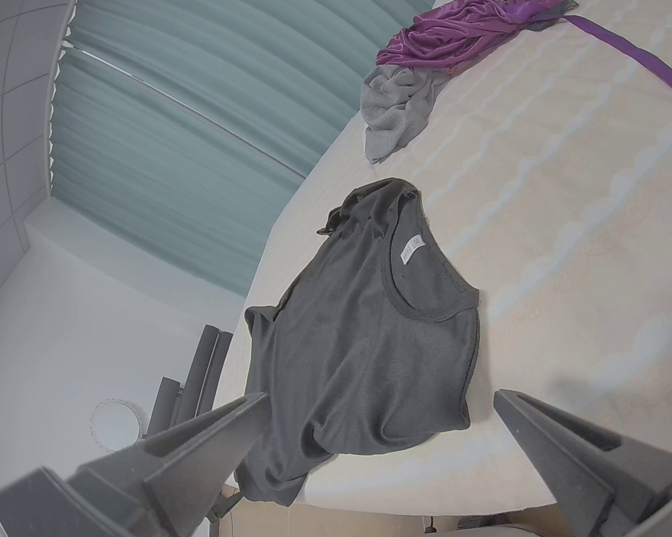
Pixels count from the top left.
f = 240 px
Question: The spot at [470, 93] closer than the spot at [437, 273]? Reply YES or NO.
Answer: NO

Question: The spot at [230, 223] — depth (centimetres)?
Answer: Approximately 209.2 centimetres.

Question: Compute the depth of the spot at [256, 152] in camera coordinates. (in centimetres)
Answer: That's 166.2 centimetres.

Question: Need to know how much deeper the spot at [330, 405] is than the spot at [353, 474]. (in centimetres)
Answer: Something like 4.3 centimetres.

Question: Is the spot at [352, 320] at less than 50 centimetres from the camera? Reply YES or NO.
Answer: YES

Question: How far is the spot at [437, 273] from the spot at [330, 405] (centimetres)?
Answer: Roughly 16.3 centimetres.

